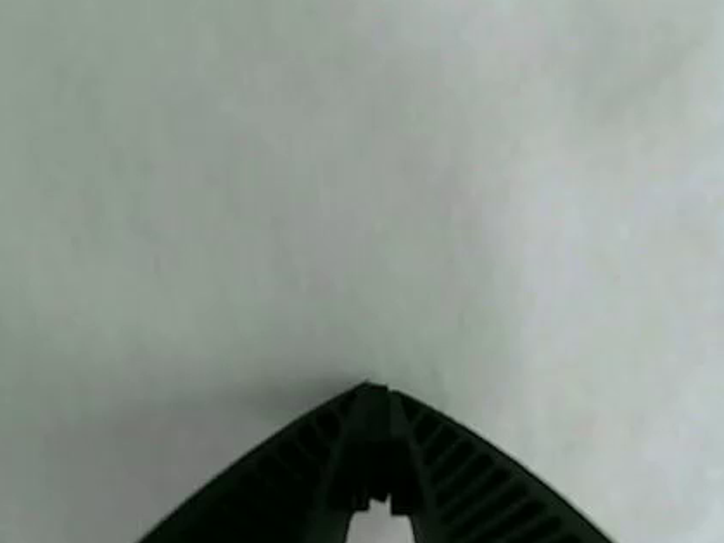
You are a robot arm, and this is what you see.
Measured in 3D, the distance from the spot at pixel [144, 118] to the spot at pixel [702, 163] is 3.2 inches.
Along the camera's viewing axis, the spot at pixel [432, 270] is 4.5 inches out.
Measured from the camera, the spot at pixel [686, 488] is 4.5 inches away.
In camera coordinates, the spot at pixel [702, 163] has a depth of 4.2 inches.
